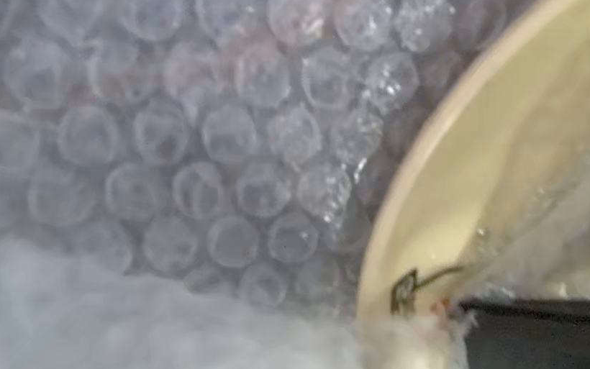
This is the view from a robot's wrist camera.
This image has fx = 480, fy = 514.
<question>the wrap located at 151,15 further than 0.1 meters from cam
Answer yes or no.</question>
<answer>No</answer>
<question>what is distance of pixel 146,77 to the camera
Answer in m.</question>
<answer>0.085 meters</answer>
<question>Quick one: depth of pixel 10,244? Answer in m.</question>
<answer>0.093 meters</answer>
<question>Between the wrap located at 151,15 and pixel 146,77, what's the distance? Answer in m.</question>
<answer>0.010 meters</answer>
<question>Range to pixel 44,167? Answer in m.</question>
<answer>0.089 meters</answer>
